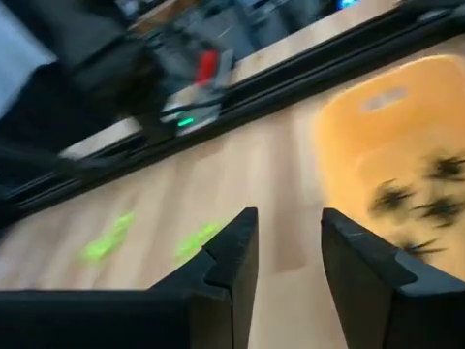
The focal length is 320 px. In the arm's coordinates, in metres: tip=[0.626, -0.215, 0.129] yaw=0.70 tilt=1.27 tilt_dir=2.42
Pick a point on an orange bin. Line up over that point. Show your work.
Orange bin: at (414, 117)
Going straight down, the gripper lands at: (372, 342)
Gap right in the picture ≈ 0.075 m
Gap up in the picture ≈ 0.136 m
Picture right, in the arm's axes = (cos(yaw), sin(yaw)) = (cos(0.70), sin(0.70)) = (0.765, 0.644)
Picture up, in the arm's axes = (-sin(yaw), cos(yaw)) = (-0.644, 0.765)
Move = gap right × picture right + gap up × picture up = 0.075 × (0.765, 0.644) + 0.136 × (-0.644, 0.765) = (-0.030, 0.152) m
New position = tip + move = (0.626, -0.215) + (-0.030, 0.152) = (0.596, -0.063) m
Distance to move = √((-0.030)² + 0.152²) = 0.155 m
Lined up before moving (within 0.02 m)? 0.155 ≥ 0.02, so no
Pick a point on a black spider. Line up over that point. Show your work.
Black spider: at (444, 208)
Going straight down, the gripper lands at: (372, 342)
Gap right in the picture ≈ 0.065 m
Gap up in the picture ≈ 0.065 m
Picture right, in the arm's axes = (cos(yaw), sin(yaw)) = (cos(0.70), sin(0.70)) = (0.765, 0.644)
Picture up, in the arm's axes = (-sin(yaw), cos(yaw)) = (-0.644, 0.765)
Move = gap right × picture right + gap up × picture up = 0.065 × (0.765, 0.644) + 0.065 × (-0.644, 0.765) = (0.008, 0.092) m
New position = tip + move = (0.626, -0.215) + (0.008, 0.092) = (0.634, -0.123) m
Distance to move = √(0.008² + 0.092²) = 0.092 m
Lined up before moving (within 0.02 m)? 0.092 ≥ 0.02, so no
